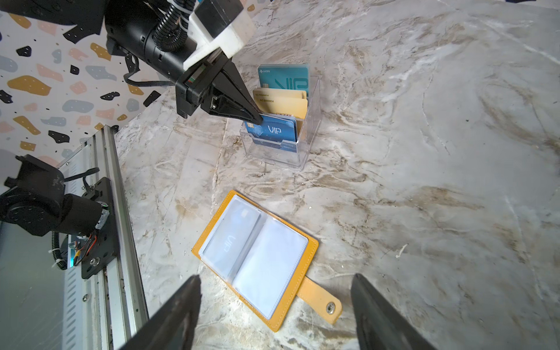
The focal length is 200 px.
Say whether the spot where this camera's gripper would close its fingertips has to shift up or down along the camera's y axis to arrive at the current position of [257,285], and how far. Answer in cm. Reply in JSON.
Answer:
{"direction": "down", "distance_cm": 7.7}

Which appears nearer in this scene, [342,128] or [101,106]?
[342,128]

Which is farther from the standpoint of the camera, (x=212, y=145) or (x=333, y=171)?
(x=212, y=145)

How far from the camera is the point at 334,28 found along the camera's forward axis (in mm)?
419

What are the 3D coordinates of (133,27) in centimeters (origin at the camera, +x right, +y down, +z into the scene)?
(-16.1, -15.3, 22.2)

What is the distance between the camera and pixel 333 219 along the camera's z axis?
0.821 feet

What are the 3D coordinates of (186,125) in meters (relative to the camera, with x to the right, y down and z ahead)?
(-0.201, -0.099, 0.441)

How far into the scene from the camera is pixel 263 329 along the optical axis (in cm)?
22.3

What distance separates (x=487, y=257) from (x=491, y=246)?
0.012 metres

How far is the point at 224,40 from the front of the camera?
0.594 ft

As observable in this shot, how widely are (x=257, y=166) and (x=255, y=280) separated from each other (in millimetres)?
157

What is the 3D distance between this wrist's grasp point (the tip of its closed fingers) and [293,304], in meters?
0.160

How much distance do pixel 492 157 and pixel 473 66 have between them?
0.459 ft

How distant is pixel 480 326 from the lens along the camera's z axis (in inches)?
6.76

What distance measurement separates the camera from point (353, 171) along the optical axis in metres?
0.269

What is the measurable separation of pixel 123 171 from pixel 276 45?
444mm

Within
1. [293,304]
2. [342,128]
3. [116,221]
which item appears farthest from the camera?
[116,221]

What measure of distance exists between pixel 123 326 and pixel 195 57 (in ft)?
1.164

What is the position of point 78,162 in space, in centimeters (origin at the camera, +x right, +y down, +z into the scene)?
(-53.4, -2.5, 53.0)

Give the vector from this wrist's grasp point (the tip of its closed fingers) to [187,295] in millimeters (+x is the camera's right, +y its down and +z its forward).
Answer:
(-35, -4, -14)

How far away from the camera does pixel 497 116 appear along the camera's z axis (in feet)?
0.789

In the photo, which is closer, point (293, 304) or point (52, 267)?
point (293, 304)

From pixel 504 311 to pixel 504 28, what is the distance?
36.1cm

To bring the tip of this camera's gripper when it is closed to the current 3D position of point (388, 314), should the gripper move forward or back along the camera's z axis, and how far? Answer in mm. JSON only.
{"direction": "back", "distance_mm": 26}

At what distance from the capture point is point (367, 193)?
0.250m

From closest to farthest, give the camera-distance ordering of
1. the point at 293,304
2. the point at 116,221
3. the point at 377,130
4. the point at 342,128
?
the point at 293,304 → the point at 377,130 → the point at 342,128 → the point at 116,221

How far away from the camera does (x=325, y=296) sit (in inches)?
8.03
